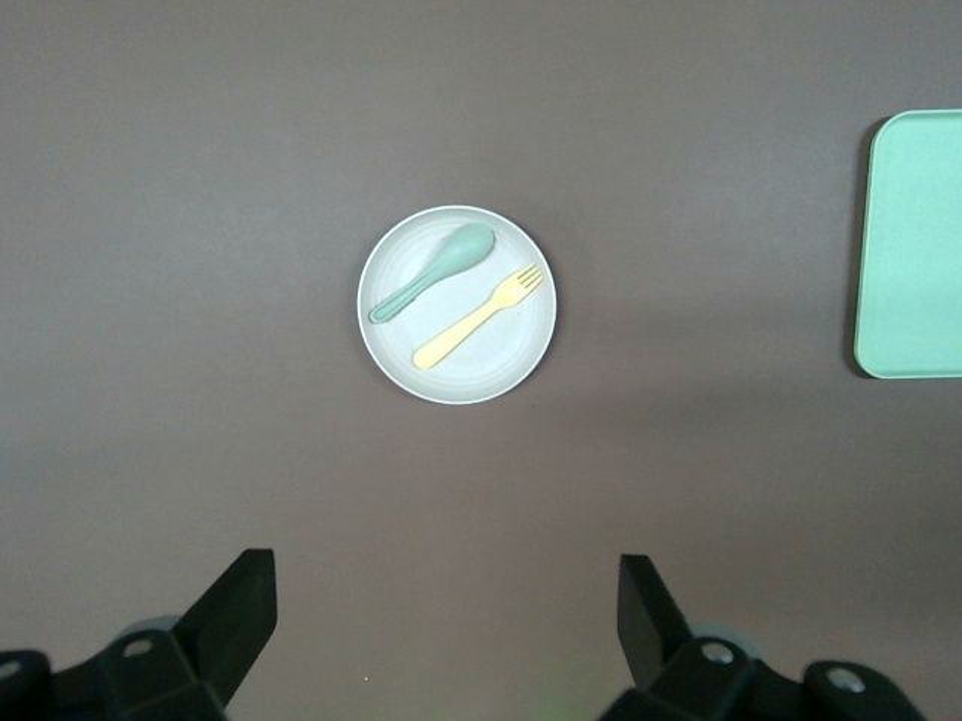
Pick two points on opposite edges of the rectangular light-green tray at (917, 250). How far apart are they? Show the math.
True span ≈ 26.9 cm
Edge pixels: (907, 111), (907, 379)
Span in the image = 379 − 111 = 268 px
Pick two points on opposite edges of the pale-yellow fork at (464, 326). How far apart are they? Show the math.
True span ≈ 15.8 cm
Edge pixels: (415, 363), (539, 270)
Span in the image = √((539 − 415)² + (363 − 270)²) = 155 px
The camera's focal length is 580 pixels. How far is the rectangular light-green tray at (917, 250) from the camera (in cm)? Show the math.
Depth = focal length × true span / span in the image = 580 × 26.9 / 268 = 58.2 cm
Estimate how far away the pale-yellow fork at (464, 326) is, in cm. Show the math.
Depth = focal length × true span / span in the image = 580 × 15.8 / 155 = 59.1 cm
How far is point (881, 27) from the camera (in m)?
0.56
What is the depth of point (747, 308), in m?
0.60
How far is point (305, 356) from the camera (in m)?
0.61
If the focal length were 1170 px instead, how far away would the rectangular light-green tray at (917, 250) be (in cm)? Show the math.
Depth = focal length × true span / span in the image = 1170 × 26.9 / 268 = 117.4 cm
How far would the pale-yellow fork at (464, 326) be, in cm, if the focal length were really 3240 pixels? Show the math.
Depth = focal length × true span / span in the image = 3240 × 15.8 / 155 = 330.3 cm
